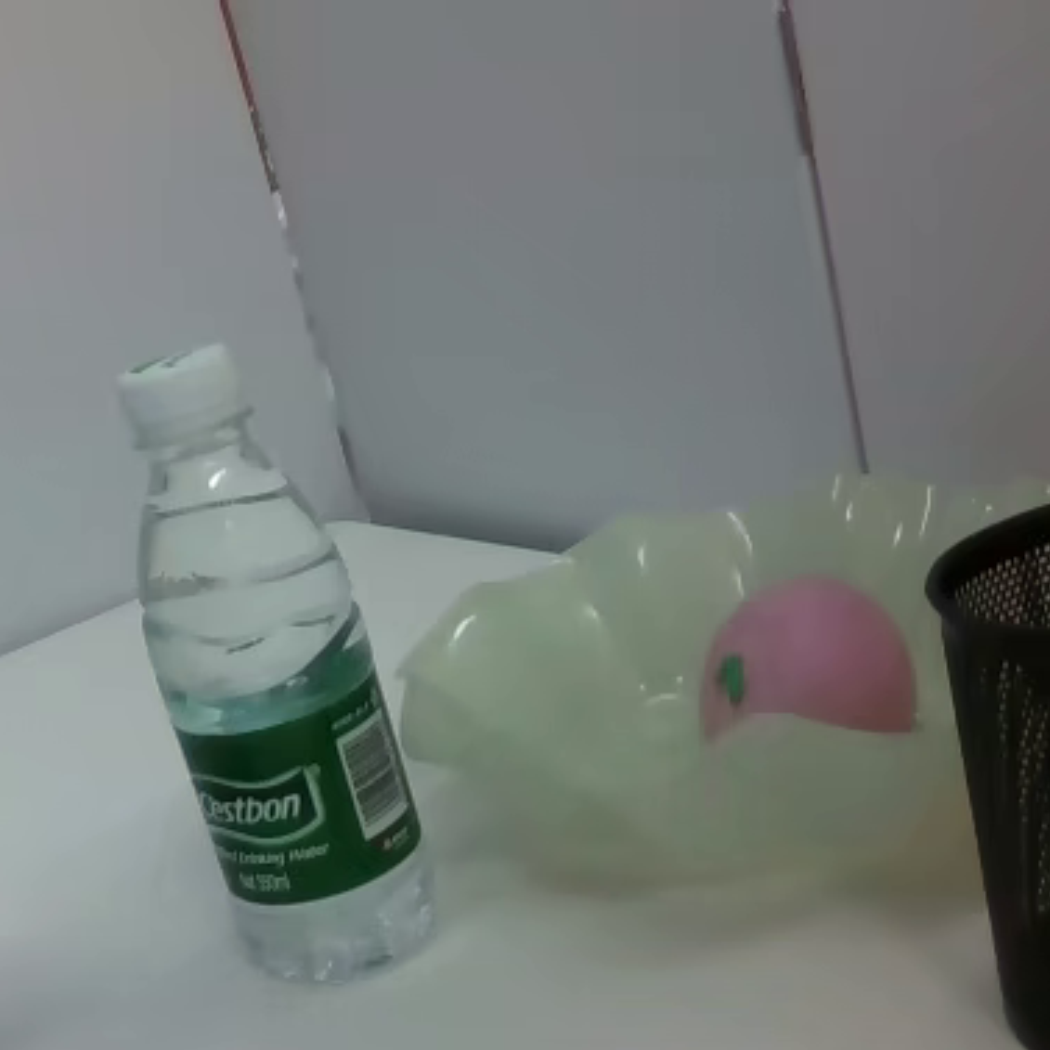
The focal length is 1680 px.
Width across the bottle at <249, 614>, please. about 57 millimetres
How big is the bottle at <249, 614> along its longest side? about 178 millimetres
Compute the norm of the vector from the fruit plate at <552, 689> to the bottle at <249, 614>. about 169 millimetres
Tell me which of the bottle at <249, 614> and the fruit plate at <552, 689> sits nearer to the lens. the bottle
